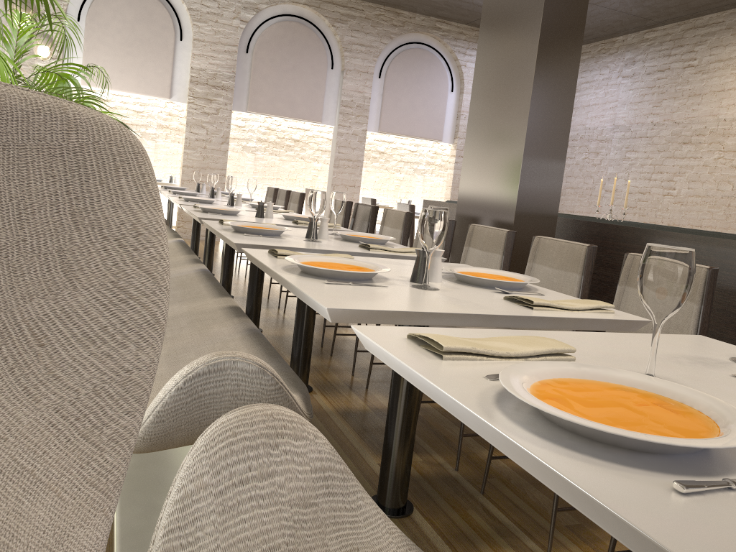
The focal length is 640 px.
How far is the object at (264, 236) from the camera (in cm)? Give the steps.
Opposite edges: (244, 235), (280, 236)
Real size ≈ 16.0 cm
Size in the image = √((280 − 244)² + (236 − 235)²) = 36 px
Depth = focal length × real size ÷ size in the image = 640 × 16.0 ÷ 36 = 284.4 cm
